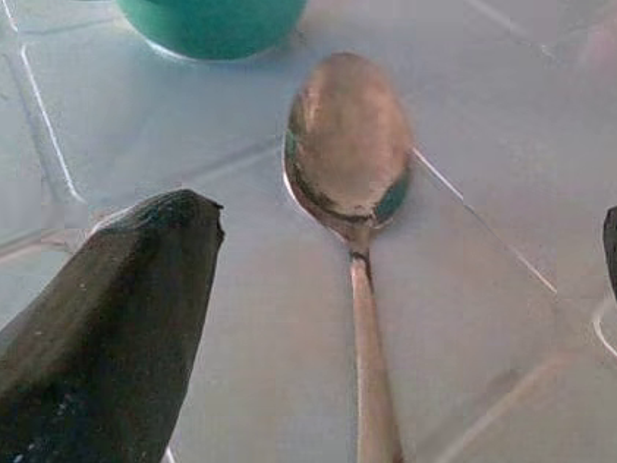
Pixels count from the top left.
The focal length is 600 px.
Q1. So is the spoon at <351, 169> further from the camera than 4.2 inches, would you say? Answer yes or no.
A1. Yes

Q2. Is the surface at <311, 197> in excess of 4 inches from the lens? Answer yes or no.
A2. Yes

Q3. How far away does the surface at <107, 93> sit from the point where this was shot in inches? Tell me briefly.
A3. Maybe 8.4 inches.

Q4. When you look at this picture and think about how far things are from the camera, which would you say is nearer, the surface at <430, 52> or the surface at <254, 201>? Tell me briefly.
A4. Going with the surface at <254, 201>.

